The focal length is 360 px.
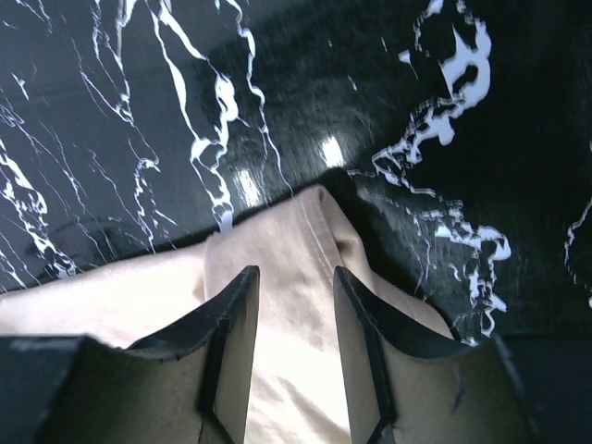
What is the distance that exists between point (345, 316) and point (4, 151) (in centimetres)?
30.8

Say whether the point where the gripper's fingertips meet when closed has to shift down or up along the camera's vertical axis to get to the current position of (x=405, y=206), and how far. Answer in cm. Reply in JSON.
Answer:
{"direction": "up", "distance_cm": 2.8}

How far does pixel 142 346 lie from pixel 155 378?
2.7 cm

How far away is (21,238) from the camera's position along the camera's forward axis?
0.336 meters

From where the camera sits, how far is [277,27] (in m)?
0.149

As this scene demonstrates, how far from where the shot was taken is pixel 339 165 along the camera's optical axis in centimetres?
16.7

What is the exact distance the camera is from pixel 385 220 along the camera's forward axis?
17.1 cm

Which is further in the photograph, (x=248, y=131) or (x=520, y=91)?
(x=248, y=131)

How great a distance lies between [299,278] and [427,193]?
72mm

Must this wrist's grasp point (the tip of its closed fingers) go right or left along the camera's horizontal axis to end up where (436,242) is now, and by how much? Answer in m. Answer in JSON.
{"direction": "right", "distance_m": 0.064}

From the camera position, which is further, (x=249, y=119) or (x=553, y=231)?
(x=249, y=119)

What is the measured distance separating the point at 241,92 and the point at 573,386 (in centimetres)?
16.6

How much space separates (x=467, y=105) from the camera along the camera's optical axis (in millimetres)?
134

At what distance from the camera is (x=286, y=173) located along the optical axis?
0.593 feet

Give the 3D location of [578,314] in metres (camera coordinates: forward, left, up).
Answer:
(0.153, -0.119, -0.038)

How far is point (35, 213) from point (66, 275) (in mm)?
64

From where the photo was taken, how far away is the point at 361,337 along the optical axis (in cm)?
8.4

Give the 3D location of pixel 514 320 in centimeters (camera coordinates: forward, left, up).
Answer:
(16.7, -10.0, -4.4)

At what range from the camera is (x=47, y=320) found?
36.0 cm

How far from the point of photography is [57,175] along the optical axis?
0.263m

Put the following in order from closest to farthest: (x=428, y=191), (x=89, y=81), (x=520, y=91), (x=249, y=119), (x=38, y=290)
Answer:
(x=520, y=91) → (x=428, y=191) → (x=249, y=119) → (x=89, y=81) → (x=38, y=290)

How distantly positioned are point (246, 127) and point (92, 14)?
0.332ft

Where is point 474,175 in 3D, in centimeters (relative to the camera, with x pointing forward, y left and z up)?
(14.4, -7.0, 2.0)

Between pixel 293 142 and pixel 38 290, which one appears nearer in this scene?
pixel 293 142

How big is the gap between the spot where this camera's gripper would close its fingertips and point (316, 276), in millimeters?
26

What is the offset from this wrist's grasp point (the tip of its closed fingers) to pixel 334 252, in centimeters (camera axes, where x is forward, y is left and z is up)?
(1.5, -1.7, 0.7)

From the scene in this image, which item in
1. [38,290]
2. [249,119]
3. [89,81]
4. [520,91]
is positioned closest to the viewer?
[520,91]
